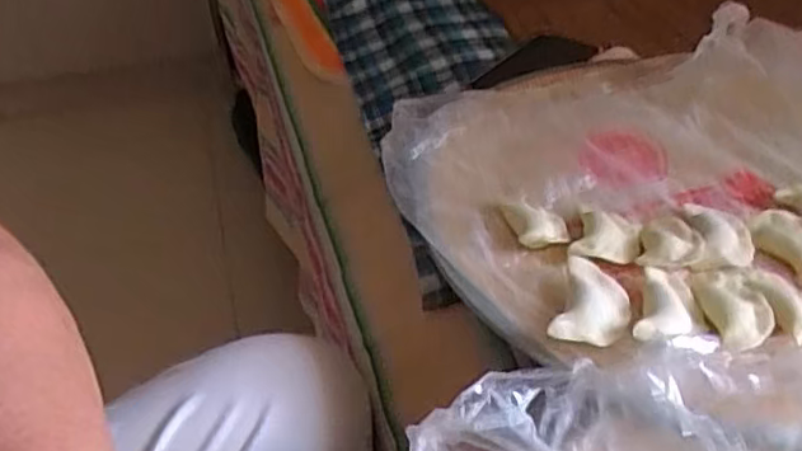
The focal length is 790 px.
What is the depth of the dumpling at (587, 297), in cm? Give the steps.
Edge pixels: (593, 261), (570, 343)
Actual size ≈ 4.2 cm
Size in the image = √((593 − 570)² + (343 − 261)²) = 85 px
Distance = focal length × actual size ÷ size in the image = 790 × 4.2 ÷ 85 = 39.0 cm
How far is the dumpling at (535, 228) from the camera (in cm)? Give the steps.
Edge pixels: (499, 206), (571, 238)
Actual size ≈ 4.5 cm
Size in the image = √((571 − 499)² + (238 − 206)²) = 79 px
Distance = focal length × actual size ÷ size in the image = 790 × 4.5 ÷ 79 = 45.0 cm
